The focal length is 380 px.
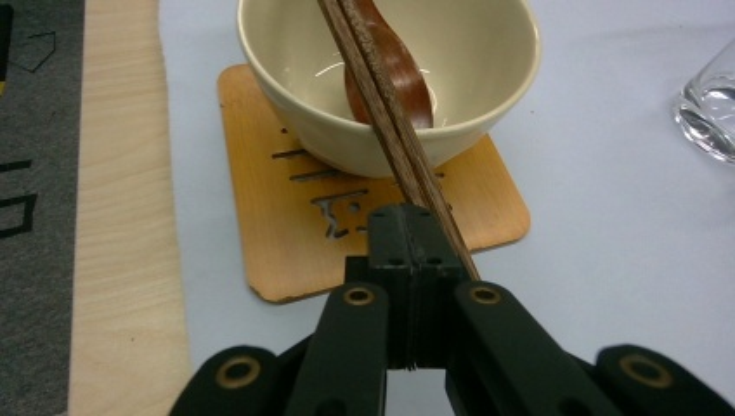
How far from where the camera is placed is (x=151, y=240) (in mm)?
191

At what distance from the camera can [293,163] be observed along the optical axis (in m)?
0.193

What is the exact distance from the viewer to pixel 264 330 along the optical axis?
15.9 centimetres

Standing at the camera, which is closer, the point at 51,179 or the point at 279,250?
the point at 279,250

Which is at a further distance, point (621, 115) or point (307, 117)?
point (621, 115)

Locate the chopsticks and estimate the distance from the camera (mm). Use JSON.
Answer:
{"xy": [390, 122], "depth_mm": 108}

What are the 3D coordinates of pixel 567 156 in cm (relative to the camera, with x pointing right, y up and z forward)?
(11.5, 3.0, 21.4)

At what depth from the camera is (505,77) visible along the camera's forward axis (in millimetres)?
164

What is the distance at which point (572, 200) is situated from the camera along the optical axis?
201 mm

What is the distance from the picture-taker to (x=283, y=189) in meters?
0.186

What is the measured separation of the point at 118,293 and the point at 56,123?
1.054m

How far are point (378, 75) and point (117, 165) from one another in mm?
172

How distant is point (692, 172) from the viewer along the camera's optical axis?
217 millimetres

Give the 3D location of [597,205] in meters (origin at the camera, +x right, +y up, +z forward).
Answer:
(0.124, 0.002, 0.201)

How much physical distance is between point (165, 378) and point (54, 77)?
1.222 m

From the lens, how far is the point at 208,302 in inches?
6.40

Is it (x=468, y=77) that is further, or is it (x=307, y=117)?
(x=468, y=77)

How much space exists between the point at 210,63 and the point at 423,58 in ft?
0.414
